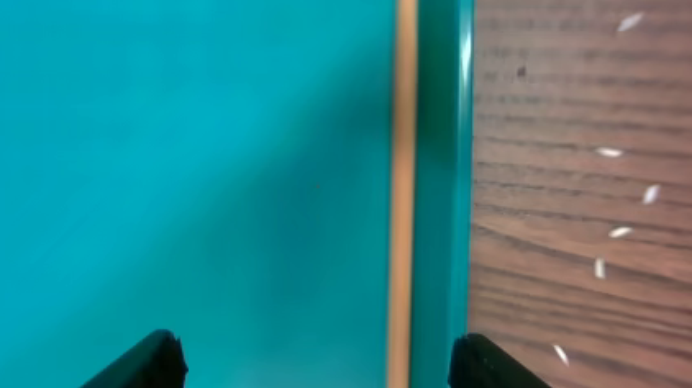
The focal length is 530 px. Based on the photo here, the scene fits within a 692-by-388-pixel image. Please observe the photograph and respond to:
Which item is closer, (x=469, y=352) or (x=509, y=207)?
(x=469, y=352)

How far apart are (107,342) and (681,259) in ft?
0.634

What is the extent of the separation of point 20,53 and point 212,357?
0.128 metres

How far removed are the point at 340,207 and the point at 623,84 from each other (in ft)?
0.317

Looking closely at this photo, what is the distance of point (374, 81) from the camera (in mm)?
172

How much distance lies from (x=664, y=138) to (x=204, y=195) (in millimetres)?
149

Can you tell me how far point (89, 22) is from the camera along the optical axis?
178 millimetres

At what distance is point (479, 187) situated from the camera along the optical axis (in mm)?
174

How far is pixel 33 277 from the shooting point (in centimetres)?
18.9

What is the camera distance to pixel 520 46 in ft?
0.554

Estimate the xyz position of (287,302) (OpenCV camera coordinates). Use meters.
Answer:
(-0.020, 0.036, 0.182)

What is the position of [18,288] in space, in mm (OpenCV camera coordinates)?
(-120, 35, 189)

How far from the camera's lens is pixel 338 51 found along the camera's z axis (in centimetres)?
17.2

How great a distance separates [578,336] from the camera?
17.7cm

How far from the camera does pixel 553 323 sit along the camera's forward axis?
17.7 centimetres

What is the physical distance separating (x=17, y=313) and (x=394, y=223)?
142mm

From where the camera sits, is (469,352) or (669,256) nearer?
(469,352)

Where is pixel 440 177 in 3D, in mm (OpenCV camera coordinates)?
(30, -5, 173)

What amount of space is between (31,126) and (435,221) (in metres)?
0.146

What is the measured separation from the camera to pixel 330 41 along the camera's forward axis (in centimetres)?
17.2

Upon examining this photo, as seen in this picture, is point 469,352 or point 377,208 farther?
point 377,208
